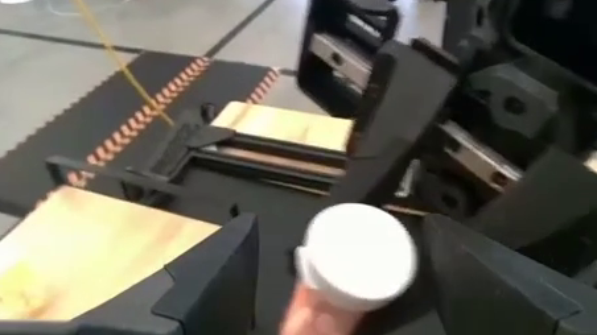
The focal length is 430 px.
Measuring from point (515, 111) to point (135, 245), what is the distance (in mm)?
324

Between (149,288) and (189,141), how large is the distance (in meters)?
0.640

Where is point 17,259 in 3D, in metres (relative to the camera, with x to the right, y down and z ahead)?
(-0.192, 0.063, 0.295)

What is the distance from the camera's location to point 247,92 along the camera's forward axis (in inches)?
93.97

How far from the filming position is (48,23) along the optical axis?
10.730 ft

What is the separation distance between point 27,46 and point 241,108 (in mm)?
2907

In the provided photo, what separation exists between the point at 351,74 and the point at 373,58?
0.011 meters

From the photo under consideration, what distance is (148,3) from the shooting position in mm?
3480

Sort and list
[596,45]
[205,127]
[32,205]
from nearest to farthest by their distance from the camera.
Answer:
1. [596,45]
2. [205,127]
3. [32,205]

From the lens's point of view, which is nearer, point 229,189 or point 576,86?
point 576,86

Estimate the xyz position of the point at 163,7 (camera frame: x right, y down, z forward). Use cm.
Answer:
(-108.7, -128.9, 342.0)

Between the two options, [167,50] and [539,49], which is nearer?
[539,49]

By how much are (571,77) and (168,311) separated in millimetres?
146

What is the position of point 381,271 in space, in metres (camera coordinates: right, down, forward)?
(0.020, 0.025, 0.103)

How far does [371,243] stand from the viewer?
0.106 m

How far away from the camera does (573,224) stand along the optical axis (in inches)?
4.85

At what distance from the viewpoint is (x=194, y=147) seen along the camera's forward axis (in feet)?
2.226

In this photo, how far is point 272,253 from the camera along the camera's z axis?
0.537 metres

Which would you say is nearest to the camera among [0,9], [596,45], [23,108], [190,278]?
[190,278]

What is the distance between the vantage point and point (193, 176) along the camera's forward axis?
0.657 m

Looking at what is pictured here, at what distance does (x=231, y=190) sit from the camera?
2.064ft

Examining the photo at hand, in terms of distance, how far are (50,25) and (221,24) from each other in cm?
131.5

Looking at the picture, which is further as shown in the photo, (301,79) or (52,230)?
(52,230)
